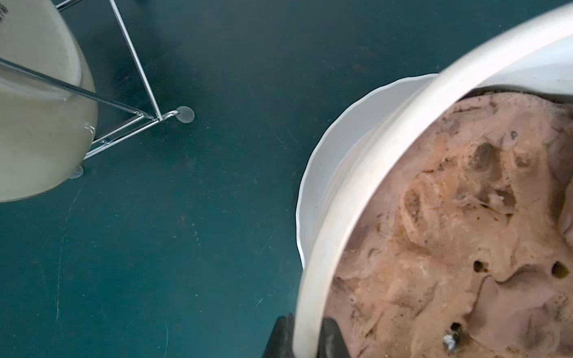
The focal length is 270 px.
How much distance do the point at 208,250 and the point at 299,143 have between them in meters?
0.124

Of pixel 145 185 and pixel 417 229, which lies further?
pixel 145 185

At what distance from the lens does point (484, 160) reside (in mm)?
111

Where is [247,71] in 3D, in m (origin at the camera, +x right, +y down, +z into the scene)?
(-0.033, -0.088, 0.242)

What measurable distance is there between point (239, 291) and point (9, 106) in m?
0.194

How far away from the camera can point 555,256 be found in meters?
0.108

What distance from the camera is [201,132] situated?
0.826ft

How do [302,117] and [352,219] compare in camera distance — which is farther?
[302,117]

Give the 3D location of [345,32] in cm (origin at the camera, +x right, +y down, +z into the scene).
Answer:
(5.0, -11.6, 22.7)

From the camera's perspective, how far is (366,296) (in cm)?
11.6

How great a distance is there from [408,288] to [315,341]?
2.55 inches

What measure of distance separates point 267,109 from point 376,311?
0.578 ft

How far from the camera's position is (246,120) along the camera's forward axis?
0.245 m

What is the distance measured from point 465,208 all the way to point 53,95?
22.2cm

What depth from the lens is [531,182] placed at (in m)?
0.109

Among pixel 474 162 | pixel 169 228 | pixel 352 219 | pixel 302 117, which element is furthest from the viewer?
pixel 169 228

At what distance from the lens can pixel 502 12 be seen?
0.207m

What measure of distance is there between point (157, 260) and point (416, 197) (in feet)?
0.790

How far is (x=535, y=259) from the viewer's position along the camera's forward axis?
0.110 m

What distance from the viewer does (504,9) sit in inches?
8.12

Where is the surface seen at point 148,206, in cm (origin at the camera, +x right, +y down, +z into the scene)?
(-12.6, 2.4, 26.4)

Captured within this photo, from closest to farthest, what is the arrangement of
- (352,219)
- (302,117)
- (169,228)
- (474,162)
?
1. (352,219)
2. (474,162)
3. (302,117)
4. (169,228)
